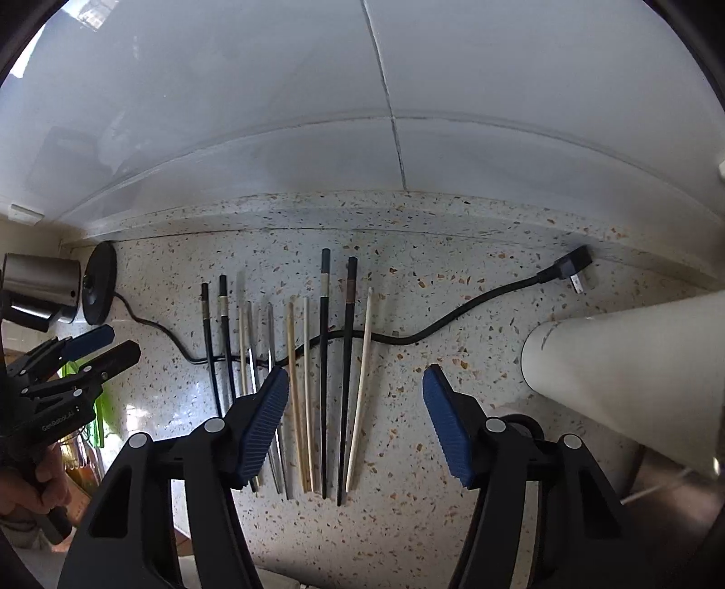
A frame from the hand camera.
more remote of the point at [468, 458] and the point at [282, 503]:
the point at [282, 503]
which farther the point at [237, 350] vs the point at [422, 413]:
the point at [237, 350]
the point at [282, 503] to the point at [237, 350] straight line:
177 mm
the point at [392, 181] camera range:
185 mm
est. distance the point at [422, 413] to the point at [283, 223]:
215 mm
